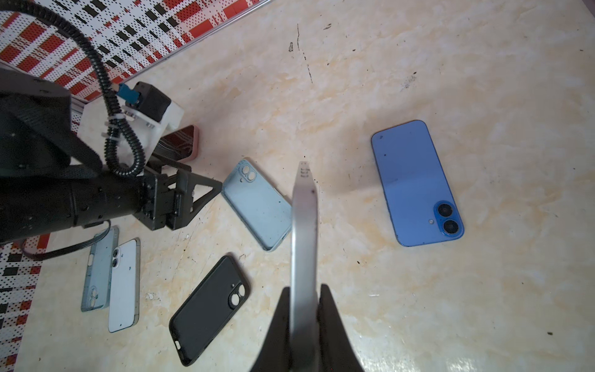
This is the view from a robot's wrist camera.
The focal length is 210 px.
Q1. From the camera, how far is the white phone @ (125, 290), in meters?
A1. 0.391 m

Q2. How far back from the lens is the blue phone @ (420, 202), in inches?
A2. 9.8 in

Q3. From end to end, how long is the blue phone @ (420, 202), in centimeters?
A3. 14.4 cm

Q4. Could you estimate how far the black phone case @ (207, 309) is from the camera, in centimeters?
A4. 32.3 cm

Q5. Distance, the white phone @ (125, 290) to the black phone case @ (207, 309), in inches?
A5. 7.8 in

